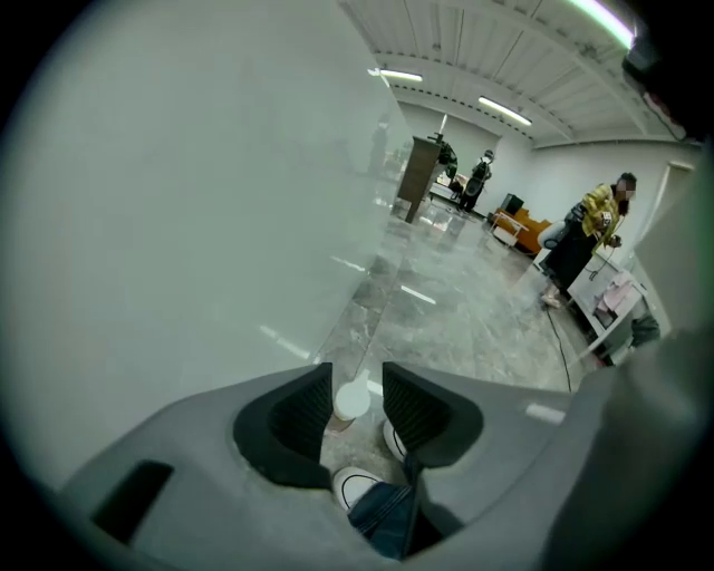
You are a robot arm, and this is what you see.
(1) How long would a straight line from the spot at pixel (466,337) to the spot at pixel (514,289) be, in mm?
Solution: 1020 mm.
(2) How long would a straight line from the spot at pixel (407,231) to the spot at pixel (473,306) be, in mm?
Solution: 846 mm.
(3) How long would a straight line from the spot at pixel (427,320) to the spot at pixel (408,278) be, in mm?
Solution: 264 mm.
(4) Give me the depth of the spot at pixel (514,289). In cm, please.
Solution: 112.0 cm.
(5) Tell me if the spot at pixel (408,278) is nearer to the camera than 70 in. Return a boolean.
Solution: True
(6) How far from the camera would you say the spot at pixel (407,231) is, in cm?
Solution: 139.5 cm.
